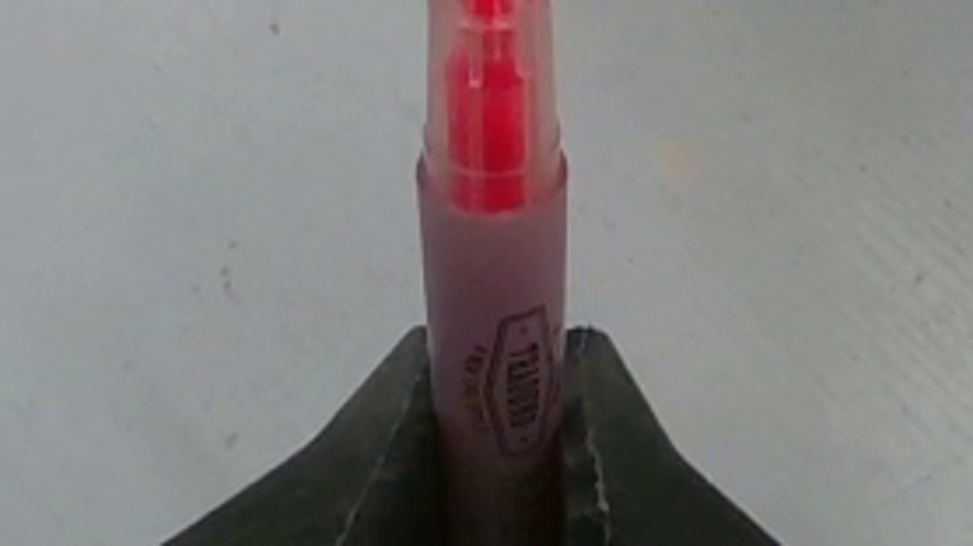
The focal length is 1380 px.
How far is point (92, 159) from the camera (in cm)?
30.5
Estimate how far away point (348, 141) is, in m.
0.293
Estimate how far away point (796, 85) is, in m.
0.276
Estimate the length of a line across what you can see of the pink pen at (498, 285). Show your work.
True size ≈ 1.1 cm
Edges: (425, 285), (561, 285)
Apparent size = 561 − 425 = 136 px
